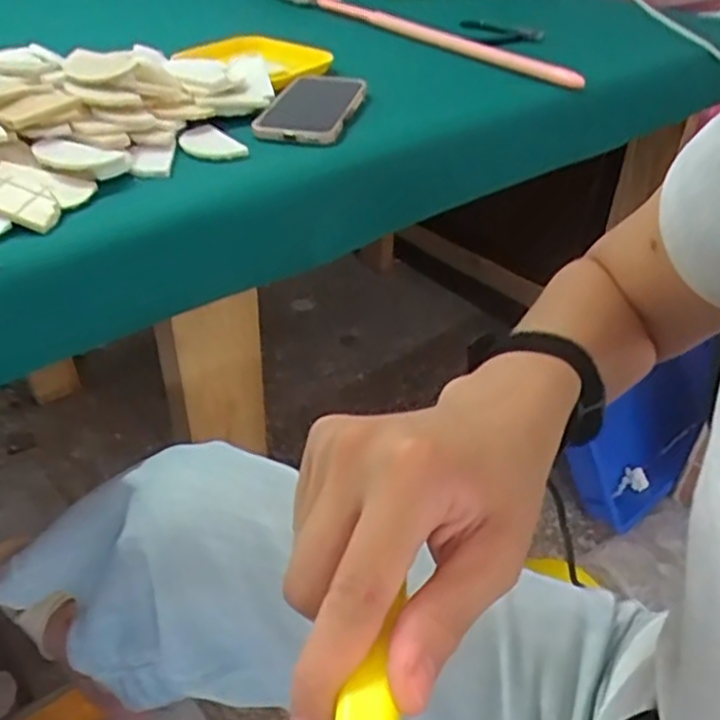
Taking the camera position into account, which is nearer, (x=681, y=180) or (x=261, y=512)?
(x=681, y=180)

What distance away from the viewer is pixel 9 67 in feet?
1.90

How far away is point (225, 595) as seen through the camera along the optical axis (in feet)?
1.43

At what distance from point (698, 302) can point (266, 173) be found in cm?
35.8

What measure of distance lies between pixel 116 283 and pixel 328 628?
14.36 inches

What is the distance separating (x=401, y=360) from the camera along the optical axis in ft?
4.78

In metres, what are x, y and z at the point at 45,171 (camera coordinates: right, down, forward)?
(-0.229, -0.138, 0.514)

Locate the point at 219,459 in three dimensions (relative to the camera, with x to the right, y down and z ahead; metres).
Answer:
(-0.094, 0.067, 0.472)

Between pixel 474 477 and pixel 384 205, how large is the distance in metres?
0.44

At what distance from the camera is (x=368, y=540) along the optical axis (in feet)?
0.66

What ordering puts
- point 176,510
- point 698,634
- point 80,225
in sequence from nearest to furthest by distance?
point 698,634 < point 176,510 < point 80,225

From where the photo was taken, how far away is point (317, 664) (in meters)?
0.19

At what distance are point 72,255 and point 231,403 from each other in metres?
0.26

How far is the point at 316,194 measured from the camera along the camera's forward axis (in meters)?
0.59

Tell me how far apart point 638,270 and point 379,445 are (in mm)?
205

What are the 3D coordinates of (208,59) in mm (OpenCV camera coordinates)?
(-153, -305, 716)

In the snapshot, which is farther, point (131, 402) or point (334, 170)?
point (131, 402)

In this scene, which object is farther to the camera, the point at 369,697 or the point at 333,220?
the point at 333,220

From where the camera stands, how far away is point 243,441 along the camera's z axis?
2.426 ft

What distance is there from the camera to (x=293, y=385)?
54.96 inches

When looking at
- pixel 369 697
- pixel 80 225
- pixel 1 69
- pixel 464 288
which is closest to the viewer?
pixel 369 697

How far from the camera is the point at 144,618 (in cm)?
51.3

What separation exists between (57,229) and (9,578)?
291 millimetres
